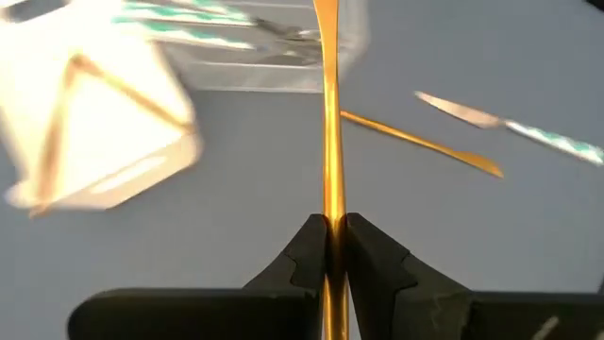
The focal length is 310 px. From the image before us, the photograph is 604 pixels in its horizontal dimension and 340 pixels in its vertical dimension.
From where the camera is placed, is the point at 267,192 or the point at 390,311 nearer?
the point at 390,311

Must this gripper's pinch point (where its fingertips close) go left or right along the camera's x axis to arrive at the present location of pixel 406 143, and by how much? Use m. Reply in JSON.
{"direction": "right", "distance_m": 0.105}

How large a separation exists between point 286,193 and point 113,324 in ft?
0.92

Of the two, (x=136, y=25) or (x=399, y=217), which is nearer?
(x=136, y=25)

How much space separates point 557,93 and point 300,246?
1.507ft

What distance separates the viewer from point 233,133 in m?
0.33

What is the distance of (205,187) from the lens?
311 millimetres

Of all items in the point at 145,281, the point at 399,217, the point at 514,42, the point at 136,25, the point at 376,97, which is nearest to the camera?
the point at 136,25

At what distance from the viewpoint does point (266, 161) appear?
32.4 centimetres

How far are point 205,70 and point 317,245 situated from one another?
26.8 cm

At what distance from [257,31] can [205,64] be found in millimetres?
69

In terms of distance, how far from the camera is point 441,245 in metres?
0.32

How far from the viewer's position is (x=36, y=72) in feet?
0.97

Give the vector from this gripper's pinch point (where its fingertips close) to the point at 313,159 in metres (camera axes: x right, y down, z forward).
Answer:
(0.000, -0.034, 0.220)

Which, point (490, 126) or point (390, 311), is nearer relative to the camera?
point (390, 311)

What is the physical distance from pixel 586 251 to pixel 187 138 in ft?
1.42

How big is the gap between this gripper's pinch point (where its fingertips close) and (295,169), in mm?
218

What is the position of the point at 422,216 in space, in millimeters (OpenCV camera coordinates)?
(126, 46, 325)

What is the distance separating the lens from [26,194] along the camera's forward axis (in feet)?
0.72

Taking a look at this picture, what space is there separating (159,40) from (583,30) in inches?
21.01

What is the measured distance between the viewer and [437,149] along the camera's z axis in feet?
1.14

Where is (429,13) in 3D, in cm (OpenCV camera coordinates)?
(16.4, -20.9, 39.7)

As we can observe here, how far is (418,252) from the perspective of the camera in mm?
315

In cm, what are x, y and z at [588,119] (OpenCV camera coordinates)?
(35.5, -6.7, 37.8)

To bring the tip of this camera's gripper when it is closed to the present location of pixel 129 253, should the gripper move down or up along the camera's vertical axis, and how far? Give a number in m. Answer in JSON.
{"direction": "down", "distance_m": 0.057}

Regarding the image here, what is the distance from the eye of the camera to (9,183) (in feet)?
0.96

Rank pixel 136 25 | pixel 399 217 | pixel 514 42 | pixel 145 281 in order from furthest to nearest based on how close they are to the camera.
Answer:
pixel 514 42 → pixel 399 217 → pixel 145 281 → pixel 136 25
